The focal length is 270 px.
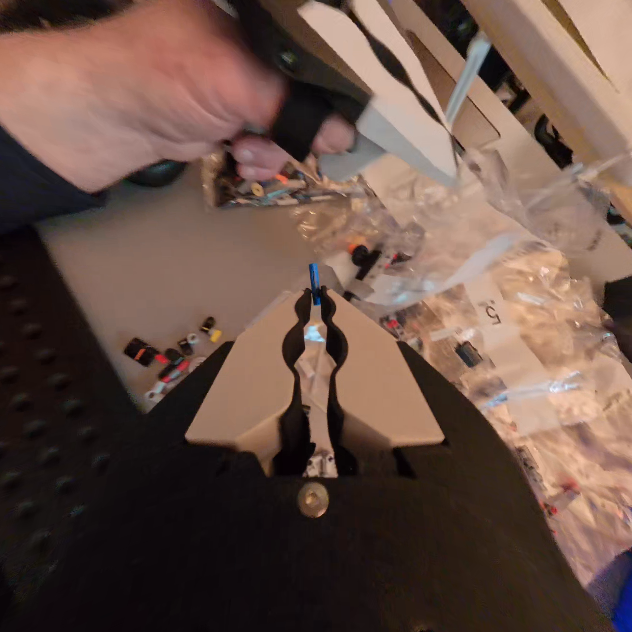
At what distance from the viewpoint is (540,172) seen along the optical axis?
17.00 inches

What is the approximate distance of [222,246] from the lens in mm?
271

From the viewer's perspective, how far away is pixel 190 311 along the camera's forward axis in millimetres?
245

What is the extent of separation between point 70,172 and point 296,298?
0.168 meters

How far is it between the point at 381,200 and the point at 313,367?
22.7cm

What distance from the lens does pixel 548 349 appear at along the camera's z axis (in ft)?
0.936

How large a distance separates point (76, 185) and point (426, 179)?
36.6 centimetres

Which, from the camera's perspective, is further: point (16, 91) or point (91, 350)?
point (91, 350)

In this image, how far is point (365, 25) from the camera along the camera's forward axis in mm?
120

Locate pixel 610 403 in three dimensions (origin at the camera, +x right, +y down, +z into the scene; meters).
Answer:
(0.315, 0.093, 0.283)

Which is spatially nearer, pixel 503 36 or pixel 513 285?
pixel 503 36

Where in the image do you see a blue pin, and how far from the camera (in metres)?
(314, 282), 0.149 metres

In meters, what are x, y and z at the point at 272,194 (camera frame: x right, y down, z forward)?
(-0.048, -0.133, 0.290)

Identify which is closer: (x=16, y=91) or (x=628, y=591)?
(x=16, y=91)

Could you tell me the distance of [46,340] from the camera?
0.194 metres

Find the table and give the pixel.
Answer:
(188, 246)

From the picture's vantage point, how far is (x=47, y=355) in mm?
191

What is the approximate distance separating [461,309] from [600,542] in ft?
0.788

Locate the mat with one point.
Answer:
[51,359]

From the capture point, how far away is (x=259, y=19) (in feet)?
0.317
